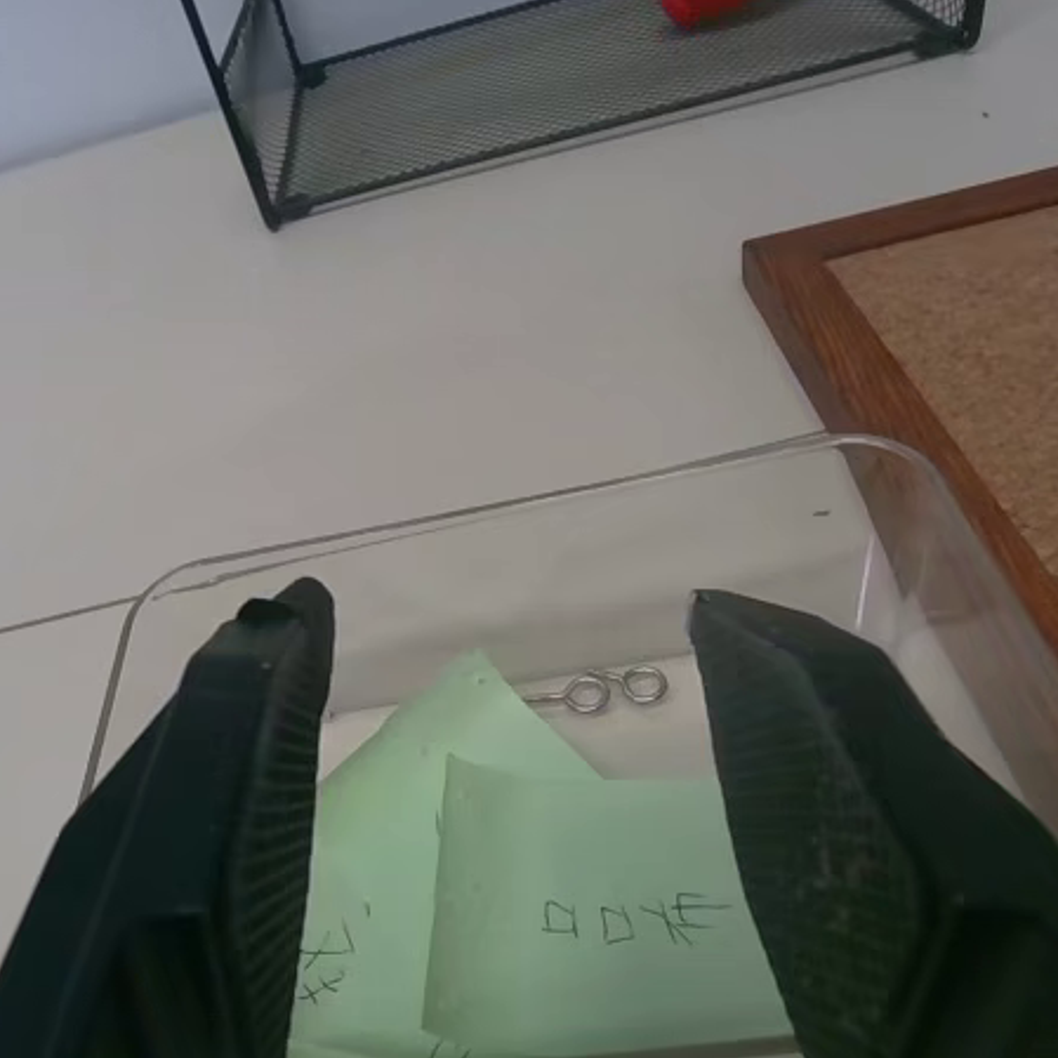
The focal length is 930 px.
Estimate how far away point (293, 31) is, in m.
0.516
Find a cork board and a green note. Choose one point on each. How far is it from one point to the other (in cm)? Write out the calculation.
Cork board: pixel (997, 328), depth ≈ 23.8 cm
Green note: pixel (594, 929), depth ≈ 16.2 cm
Gap across the image ≈ 17.0 cm
Depth gap = 23.8 - 16.2 = 7.6 cm
Distance = √(gap across the image² + depth gap²) = √(17.0² + 7.6²) = 18.6 cm
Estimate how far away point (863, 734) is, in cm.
6.8
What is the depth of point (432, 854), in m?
0.174
